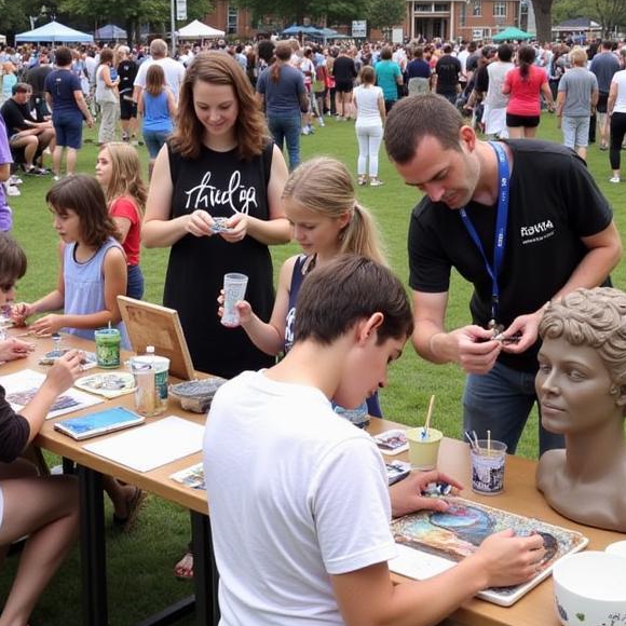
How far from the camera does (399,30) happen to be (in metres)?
61.9

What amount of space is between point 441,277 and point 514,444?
0.68 metres

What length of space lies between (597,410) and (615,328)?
0.67 feet

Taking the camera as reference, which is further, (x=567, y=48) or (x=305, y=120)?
(x=567, y=48)

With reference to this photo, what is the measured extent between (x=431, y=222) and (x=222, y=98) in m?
0.97

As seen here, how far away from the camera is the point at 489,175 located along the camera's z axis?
2.71 meters

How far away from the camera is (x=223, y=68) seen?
10.8 feet

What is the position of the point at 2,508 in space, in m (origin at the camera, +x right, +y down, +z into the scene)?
(-1.00, 0.63, 2.90)

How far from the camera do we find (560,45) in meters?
24.4

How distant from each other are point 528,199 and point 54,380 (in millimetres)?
1603

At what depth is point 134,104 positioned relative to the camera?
15.6m

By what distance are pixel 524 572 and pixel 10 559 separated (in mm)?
2664

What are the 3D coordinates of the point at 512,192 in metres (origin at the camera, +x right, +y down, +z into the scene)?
(0.59, -0.36, 2.73)

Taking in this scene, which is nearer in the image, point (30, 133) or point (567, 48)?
point (30, 133)

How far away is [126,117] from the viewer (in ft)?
52.5

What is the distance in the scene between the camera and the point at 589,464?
7.51ft

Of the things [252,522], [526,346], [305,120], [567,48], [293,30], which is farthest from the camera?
[293,30]

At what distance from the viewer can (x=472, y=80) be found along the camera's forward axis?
63.5 ft

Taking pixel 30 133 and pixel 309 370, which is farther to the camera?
pixel 30 133

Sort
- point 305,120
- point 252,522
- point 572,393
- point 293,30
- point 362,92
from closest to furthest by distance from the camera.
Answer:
1. point 252,522
2. point 572,393
3. point 362,92
4. point 305,120
5. point 293,30

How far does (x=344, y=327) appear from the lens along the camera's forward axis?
1.76m

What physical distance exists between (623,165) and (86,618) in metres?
12.5

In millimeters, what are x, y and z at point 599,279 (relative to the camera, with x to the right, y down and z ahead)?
(874, -107, 2814)
